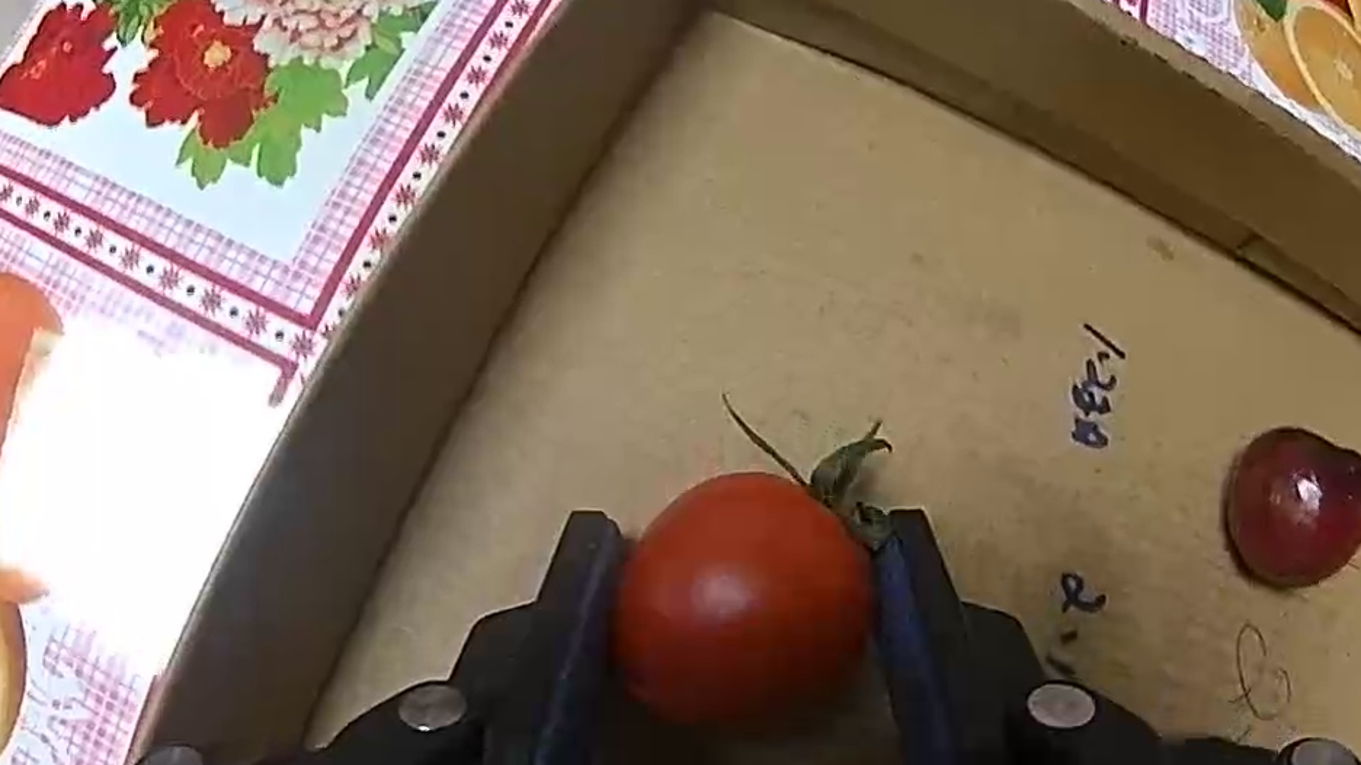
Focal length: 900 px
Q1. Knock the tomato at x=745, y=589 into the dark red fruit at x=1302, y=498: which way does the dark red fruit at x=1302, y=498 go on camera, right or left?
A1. right

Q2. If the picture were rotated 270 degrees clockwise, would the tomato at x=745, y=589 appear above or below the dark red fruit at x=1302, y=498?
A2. below

